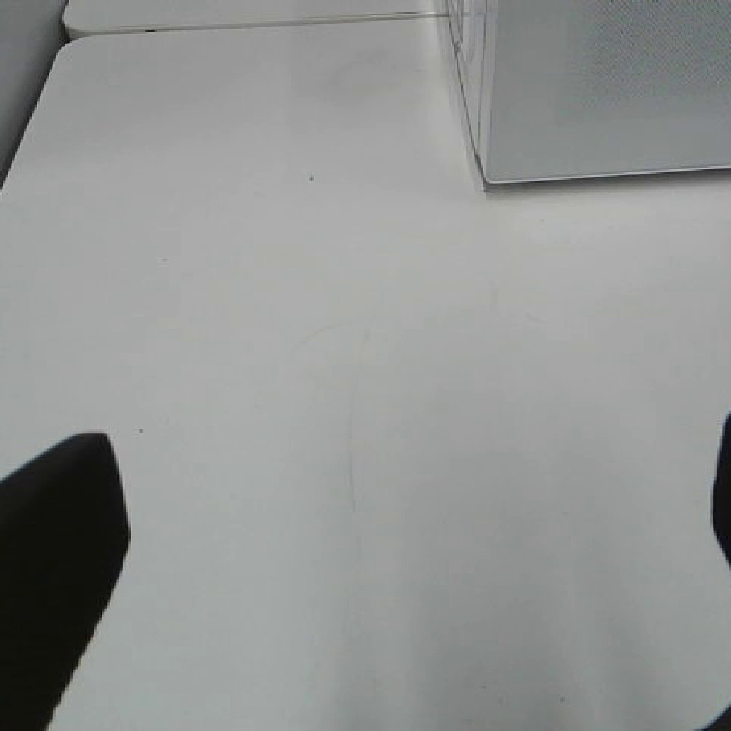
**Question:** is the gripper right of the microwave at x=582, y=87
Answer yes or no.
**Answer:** No

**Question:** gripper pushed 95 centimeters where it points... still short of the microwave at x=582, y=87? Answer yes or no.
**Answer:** No

